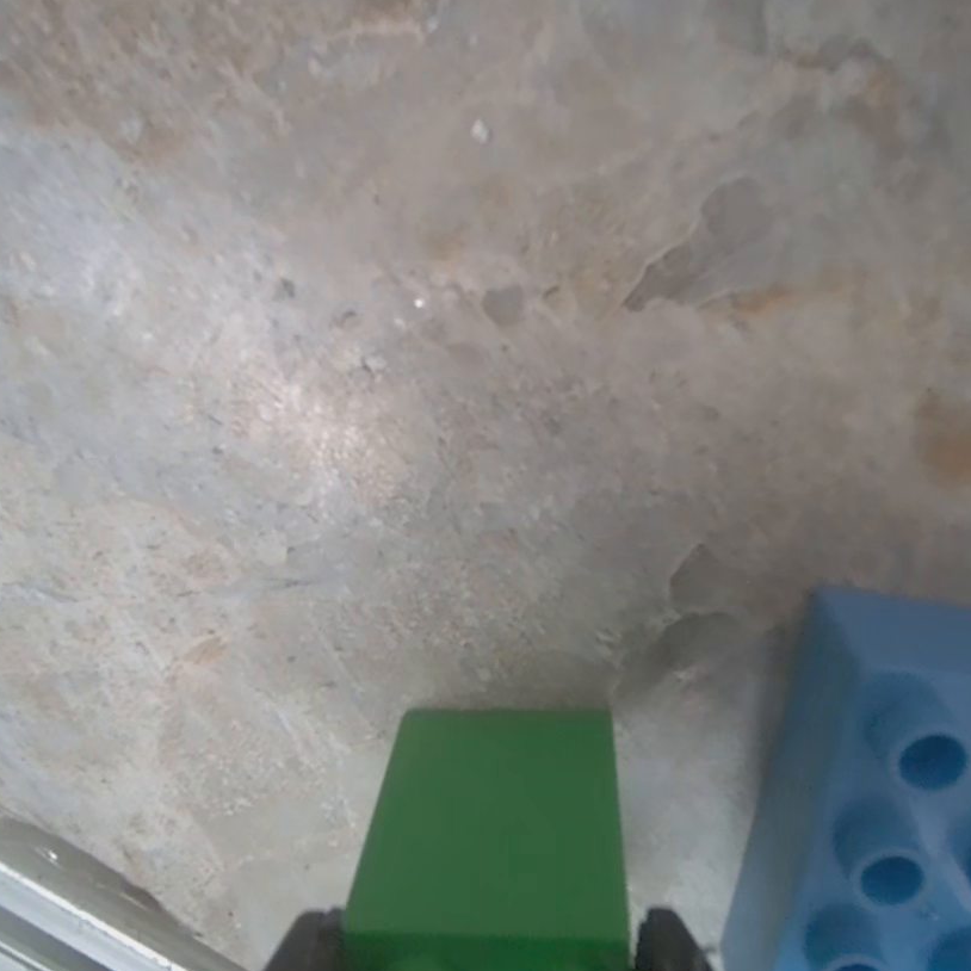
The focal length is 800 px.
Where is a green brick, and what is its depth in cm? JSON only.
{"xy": [489, 894], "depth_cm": 8.8}
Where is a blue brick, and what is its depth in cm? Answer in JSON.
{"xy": [959, 729], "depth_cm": 9.1}
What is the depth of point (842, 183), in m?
0.093
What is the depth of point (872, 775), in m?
0.096
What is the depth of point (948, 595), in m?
0.108
